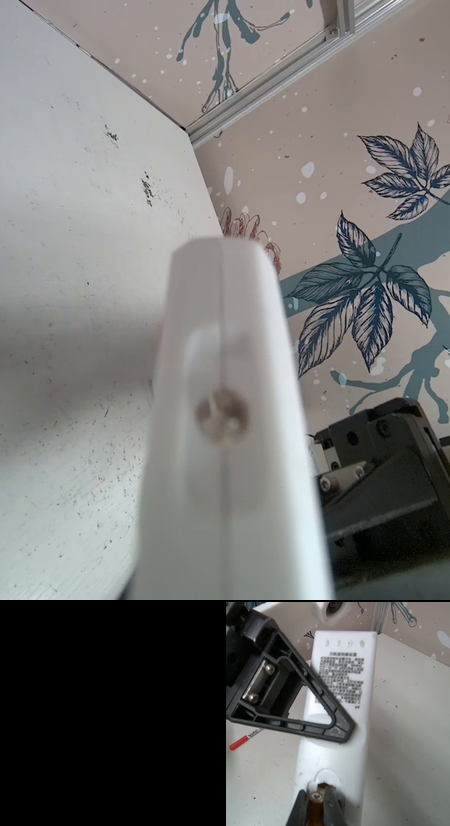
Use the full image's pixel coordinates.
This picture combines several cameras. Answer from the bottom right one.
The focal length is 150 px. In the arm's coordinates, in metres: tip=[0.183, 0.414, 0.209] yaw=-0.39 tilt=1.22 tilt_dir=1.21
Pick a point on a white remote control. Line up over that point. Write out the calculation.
White remote control: at (346, 675)
Going straight down, the gripper lands at: (314, 796)
Offset right in the picture ~ 0.026 m
Offset up in the picture ~ 0.063 m
Picture right, in the arm's axes = (cos(yaw), sin(yaw)) = (cos(-0.39), sin(-0.39)) = (0.925, -0.380)
Picture up, in the arm's axes = (-sin(yaw), cos(yaw)) = (0.380, 0.925)
Move = offset right * picture right + offset up * picture up = 0.026 * (0.925, -0.380) + 0.063 * (0.380, 0.925) = (0.048, 0.048) m
Target = tip + move = (0.183, 0.414) + (0.048, 0.048) = (0.231, 0.462) m
Distance to move = sqrt(0.048**2 + 0.048**2) = 0.068 m
Lined up to begin with (within 0.02 m)? 0.068 >= 0.02, so no
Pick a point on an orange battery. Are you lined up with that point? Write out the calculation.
Orange battery: at (317, 812)
Going straight down, the gripper lands at: (314, 796)
Offset right in the picture ~ 0.002 m
Offset up in the picture ~ -0.010 m
Picture right, in the arm's axes = (cos(yaw), sin(yaw)) = (cos(-0.39), sin(-0.39)) = (0.925, -0.380)
Picture up, in the arm's axes = (-sin(yaw), cos(yaw)) = (0.380, 0.925)
Move = offset right * picture right + offset up * picture up = 0.002 * (0.925, -0.380) + (-0.010) * (0.380, 0.925) = (-0.002, -0.010) m
Target = tip + move = (0.183, 0.414) + (-0.002, -0.010) = (0.181, 0.404) m
Distance to move = sqrt((-0.002)**2 + (-0.010)**2) = 0.010 m
Lined up (within 0.02 m)? 0.010 < 0.02, so yes
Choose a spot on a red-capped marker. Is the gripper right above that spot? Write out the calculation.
Red-capped marker: at (245, 740)
Going straight down, the gripper lands at: (314, 796)
Offset right in the picture ~ -0.179 m
Offset up in the picture ~ 0.171 m
Picture right, in the arm's axes = (cos(yaw), sin(yaw)) = (cos(-0.39), sin(-0.39)) = (0.925, -0.380)
Picture up, in the arm's axes = (-sin(yaw), cos(yaw)) = (0.380, 0.925)
Move = offset right * picture right + offset up * picture up = -0.179 * (0.925, -0.380) + 0.171 * (0.380, 0.925) = (-0.101, 0.226) m
Target = tip + move = (0.183, 0.414) + (-0.101, 0.226) = (0.082, 0.640) m
Distance to move = sqrt((-0.101)**2 + 0.226**2) = 0.248 m
Lined up (within 0.02 m)? 0.248 >= 0.02, so no
